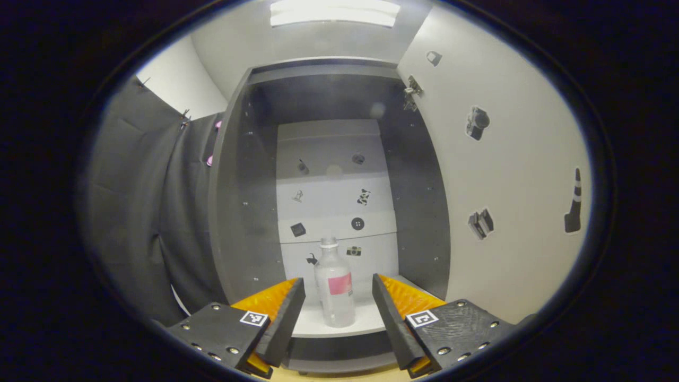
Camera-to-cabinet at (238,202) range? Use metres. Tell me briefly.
Around 0.26 m.

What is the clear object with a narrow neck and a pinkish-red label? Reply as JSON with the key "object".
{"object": "bottle"}

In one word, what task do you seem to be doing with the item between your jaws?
Grasping

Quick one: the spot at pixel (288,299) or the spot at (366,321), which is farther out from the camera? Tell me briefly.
the spot at (366,321)

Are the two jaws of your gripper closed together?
No, they're apart.

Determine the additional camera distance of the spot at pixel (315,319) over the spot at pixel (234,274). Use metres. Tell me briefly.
Depth difference is 0.07 m.

